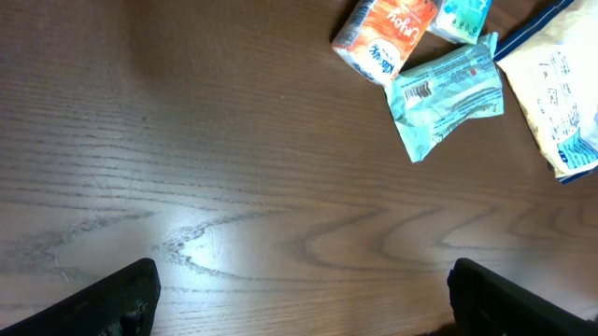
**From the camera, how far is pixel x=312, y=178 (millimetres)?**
Looks like 274 mm.

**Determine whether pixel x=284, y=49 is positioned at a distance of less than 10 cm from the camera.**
nope

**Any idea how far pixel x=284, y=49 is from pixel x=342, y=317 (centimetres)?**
About 29.9 cm, straight-line.

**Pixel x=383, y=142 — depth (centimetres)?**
The camera is 29.1 cm from pixel x=383, y=142.

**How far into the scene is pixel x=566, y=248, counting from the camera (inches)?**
It's 20.6 in away.

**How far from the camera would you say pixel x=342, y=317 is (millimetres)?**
It's 353 mm away.

